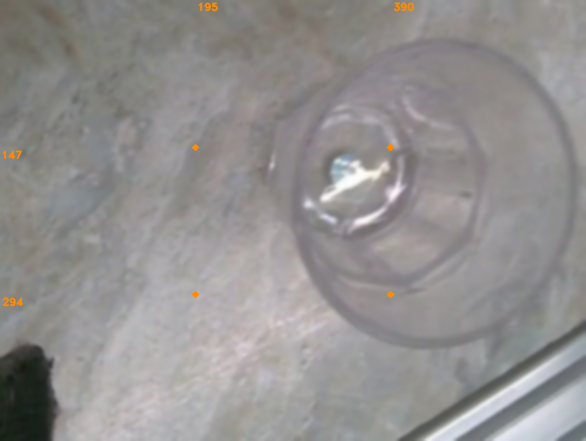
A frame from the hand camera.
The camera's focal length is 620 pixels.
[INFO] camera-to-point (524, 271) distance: 0.274 m
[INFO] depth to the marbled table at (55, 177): 0.229 m
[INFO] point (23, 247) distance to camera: 0.230 m
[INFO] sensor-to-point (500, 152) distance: 0.266 m
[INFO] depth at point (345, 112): 0.247 m
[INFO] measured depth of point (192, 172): 0.239 m
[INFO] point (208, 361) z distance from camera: 0.252 m
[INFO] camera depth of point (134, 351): 0.245 m
